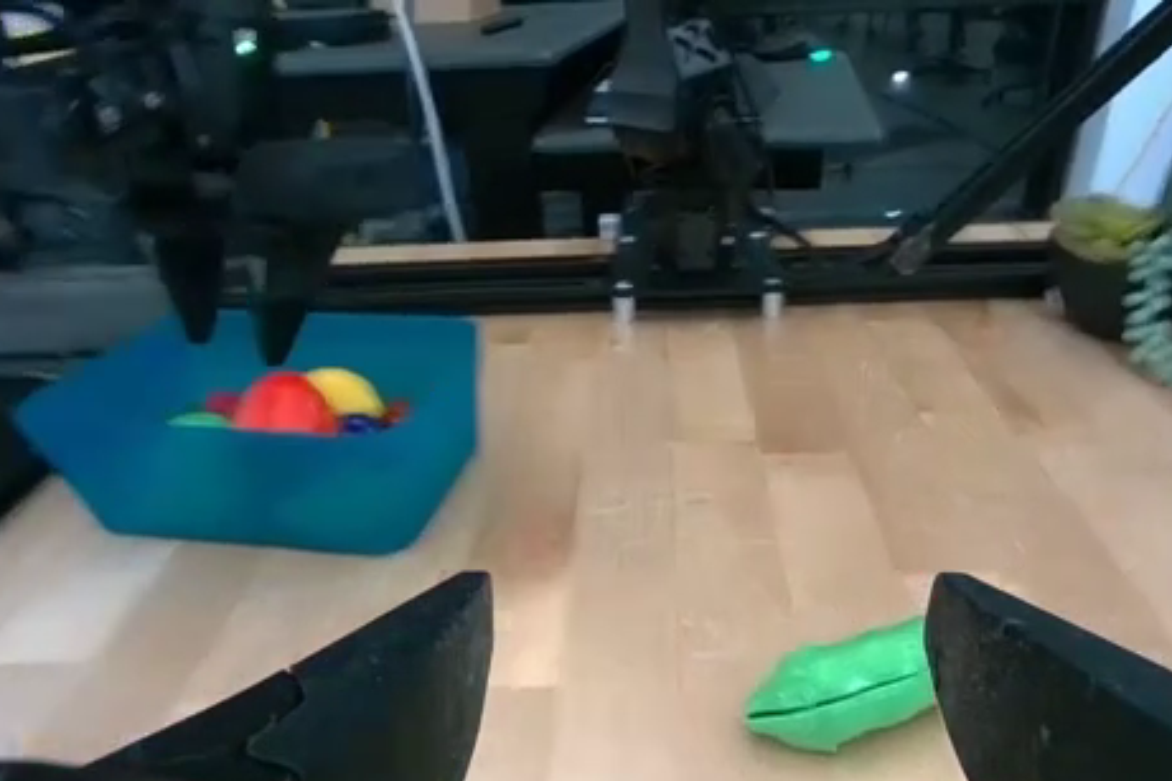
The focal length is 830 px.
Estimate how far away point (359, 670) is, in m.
0.074
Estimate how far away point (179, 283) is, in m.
0.362
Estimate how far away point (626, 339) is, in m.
0.559
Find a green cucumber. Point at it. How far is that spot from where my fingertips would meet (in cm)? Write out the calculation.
Where the fingertips would meet: at (716, 610), depth ≈ 11.0 cm
Green cucumber: at (842, 688), depth ≈ 26.5 cm
Ahead = object depth − fingertip depth = 26.5 − 11.0 = 15.5 cm
Right of the fingertips ≈ 5.5 cm
Down from the fingertips ≈ 5.2 cm
Straight-line distance = √(ahead² + right² + down²) = √(15.5² + 5.5² + 5.2²) = 17.2 cm
